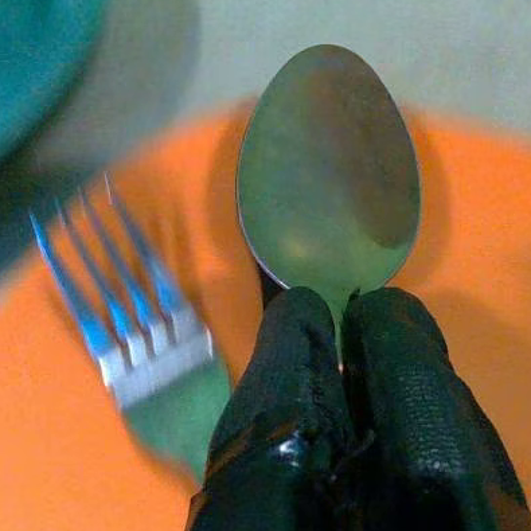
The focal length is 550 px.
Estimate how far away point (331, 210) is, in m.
0.13
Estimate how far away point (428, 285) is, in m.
0.12
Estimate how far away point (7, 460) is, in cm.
11.2
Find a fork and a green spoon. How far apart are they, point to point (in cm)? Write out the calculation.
Fork: at (161, 369), depth ≈ 11.6 cm
Green spoon: at (327, 184), depth ≈ 12.9 cm
Gap across the image ≈ 5.5 cm
Depth gap = 12.9 − 11.6 = 1.3 cm
Distance = √(gap across the image² + depth gap²) = √(5.5² + 1.3²) = 5.7 cm
